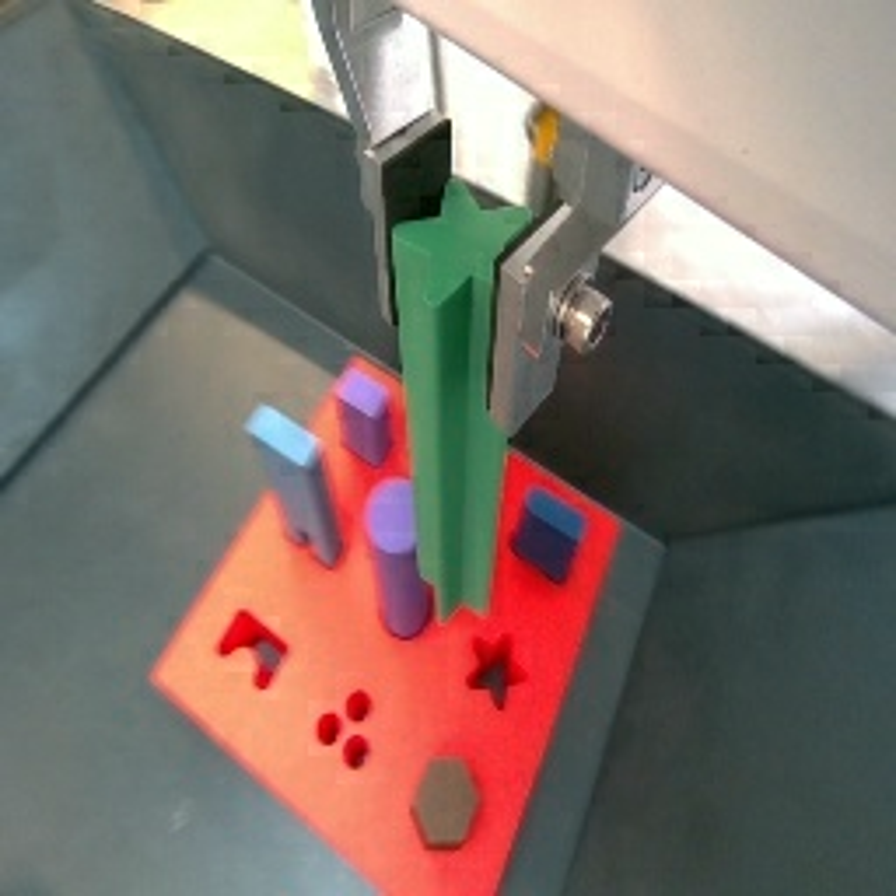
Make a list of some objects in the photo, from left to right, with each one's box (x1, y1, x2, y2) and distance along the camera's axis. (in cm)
- red shape sorting board: [150, 360, 620, 896]; 35.0 cm
- light blue block: [245, 406, 343, 567]; 29.4 cm
- purple rectangular block: [336, 368, 392, 466]; 38.0 cm
- purple cylinder block: [364, 480, 430, 637]; 31.0 cm
- brown hexagonal block: [413, 756, 480, 850]; 27.2 cm
- dark blue block: [511, 490, 584, 584]; 34.5 cm

